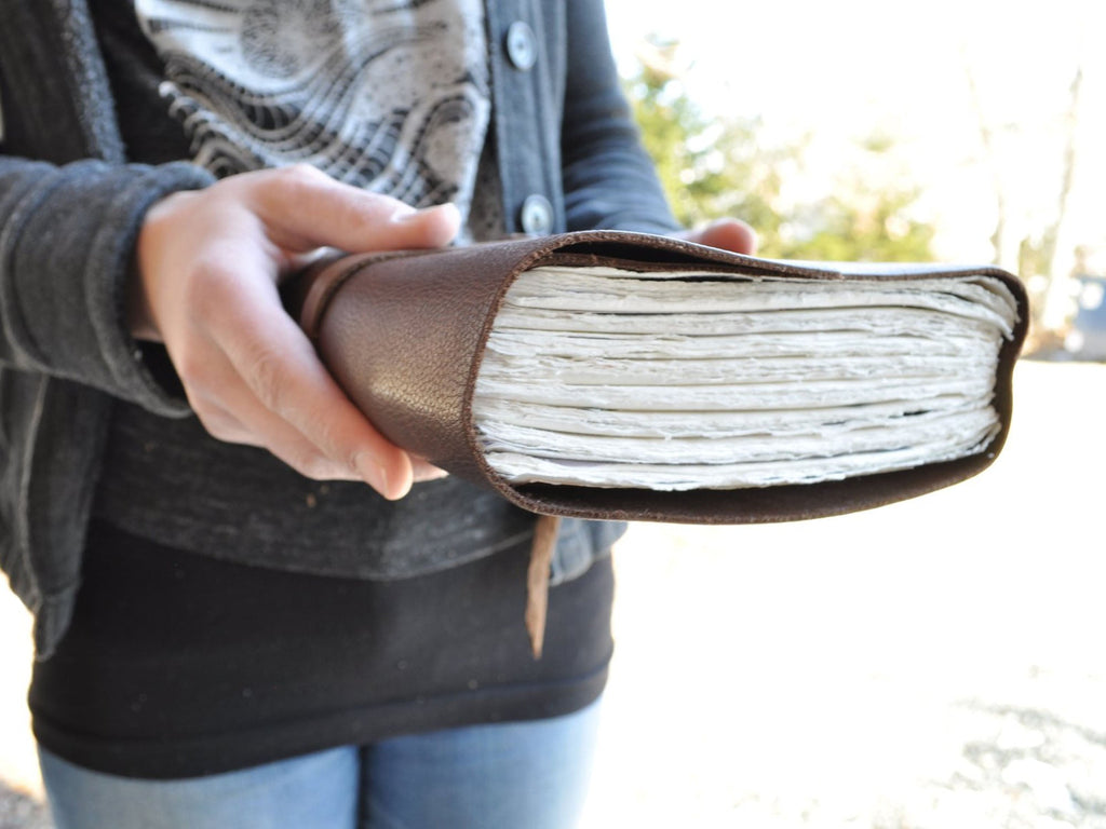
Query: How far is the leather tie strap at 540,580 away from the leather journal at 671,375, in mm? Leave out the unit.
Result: 121
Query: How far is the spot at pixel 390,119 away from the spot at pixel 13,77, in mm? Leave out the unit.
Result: 150
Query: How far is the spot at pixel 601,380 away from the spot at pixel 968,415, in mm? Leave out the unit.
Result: 133
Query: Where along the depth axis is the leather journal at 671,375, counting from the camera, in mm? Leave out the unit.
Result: 310
